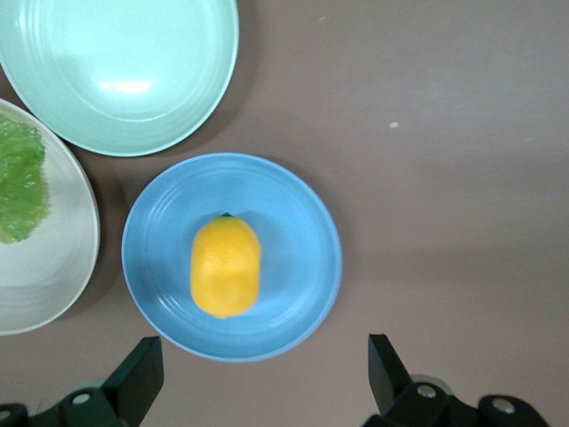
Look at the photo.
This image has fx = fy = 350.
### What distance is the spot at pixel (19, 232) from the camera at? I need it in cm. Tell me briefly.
The estimated depth of the spot at pixel (19, 232) from the camera is 29.1 cm.

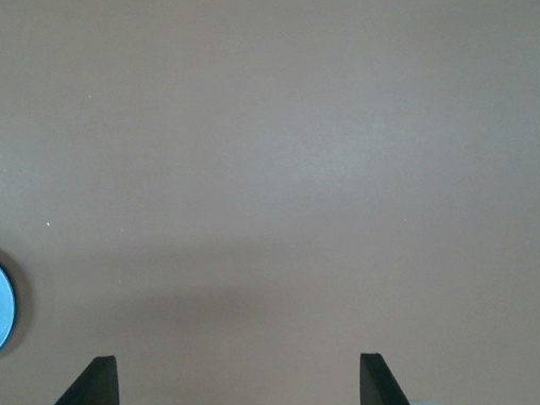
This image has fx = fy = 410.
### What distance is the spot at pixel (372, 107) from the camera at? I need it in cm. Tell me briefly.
The estimated depth of the spot at pixel (372, 107) from the camera is 62.9 cm.

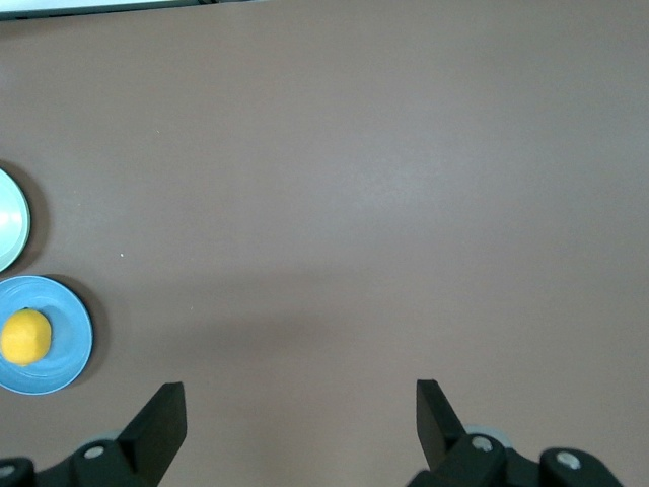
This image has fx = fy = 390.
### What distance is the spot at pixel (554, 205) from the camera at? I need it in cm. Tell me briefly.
The estimated depth of the spot at pixel (554, 205) from the camera is 62.2 cm.

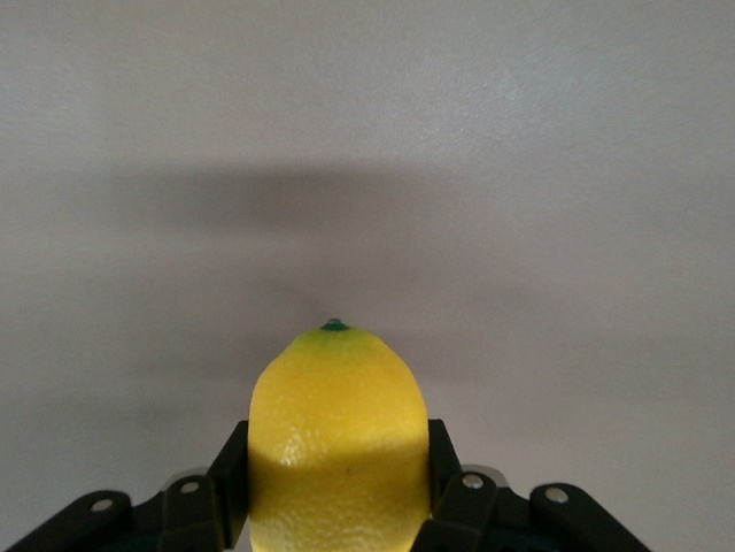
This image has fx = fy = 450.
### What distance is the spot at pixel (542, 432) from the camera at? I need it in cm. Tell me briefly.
The estimated depth of the spot at pixel (542, 432) from the camera is 24.3 cm.

